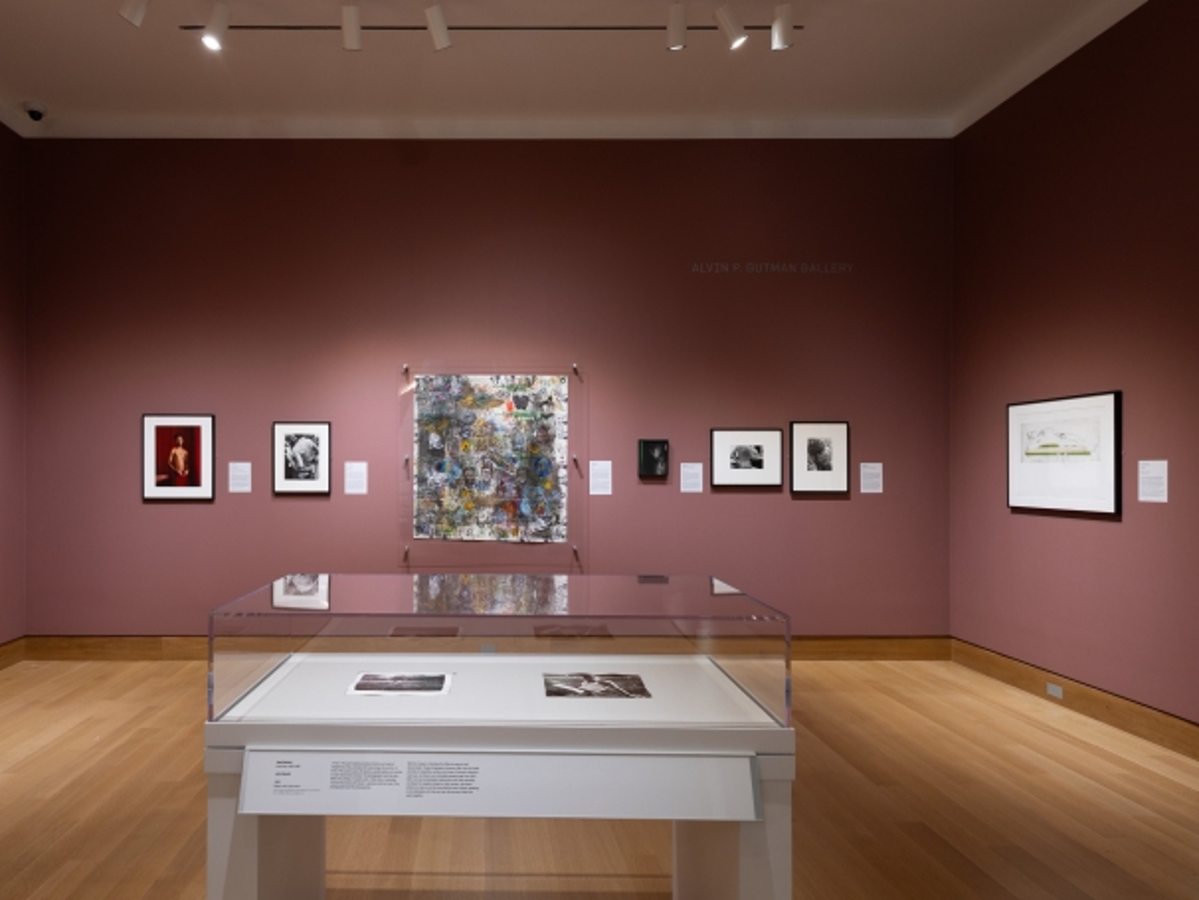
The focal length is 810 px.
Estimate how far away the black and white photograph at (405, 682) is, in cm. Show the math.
Edges: (352, 683), (449, 683)
Physical size: about 29.1 cm
Size in pixels = 449 - 352 = 97 px
Distance from the camera = focal length * physical size / size in pixels = 810 * 29.1 / 97 = 243.0 cm
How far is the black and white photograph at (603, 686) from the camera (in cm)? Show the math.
Edges: (543, 684), (646, 686)
Physical size: about 30.6 cm
Size in pixels = sqrt((646 - 543)^2 + (686 - 684)^2) = 103 px
Distance from the camera = focal length * physical size / size in pixels = 810 * 30.6 / 103 = 240.6 cm
